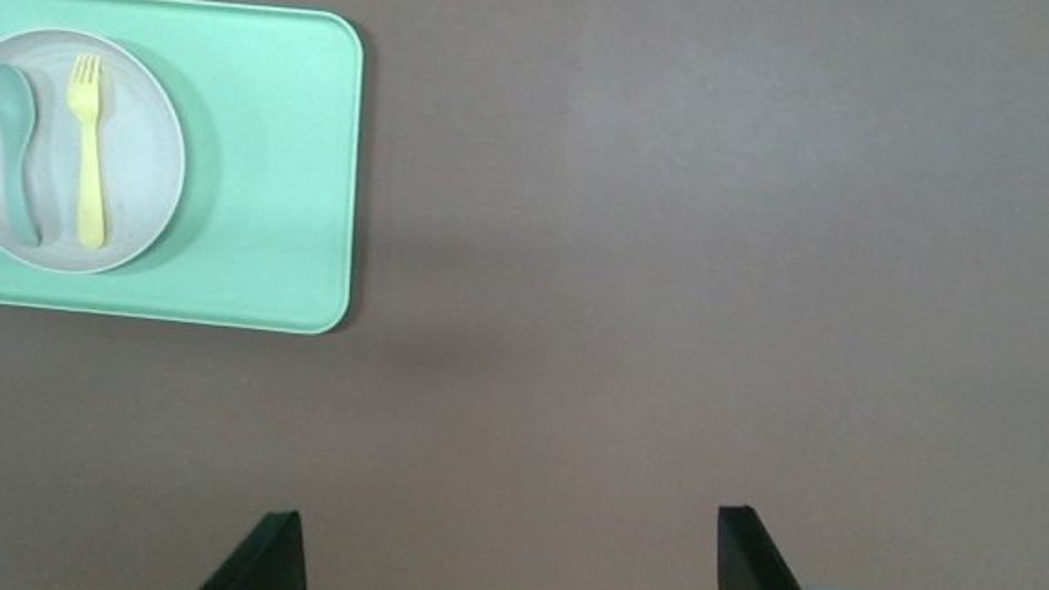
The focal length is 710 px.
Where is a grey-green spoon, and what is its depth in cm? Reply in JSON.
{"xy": [10, 88], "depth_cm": 58.1}
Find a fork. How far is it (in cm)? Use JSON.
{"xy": [86, 73], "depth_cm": 57.7}
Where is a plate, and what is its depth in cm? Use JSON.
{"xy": [142, 146], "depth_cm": 58.8}
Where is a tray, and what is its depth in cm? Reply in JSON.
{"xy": [259, 79], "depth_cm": 57.8}
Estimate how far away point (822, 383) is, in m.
0.601
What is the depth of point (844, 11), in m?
0.559
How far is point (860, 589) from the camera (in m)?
0.626
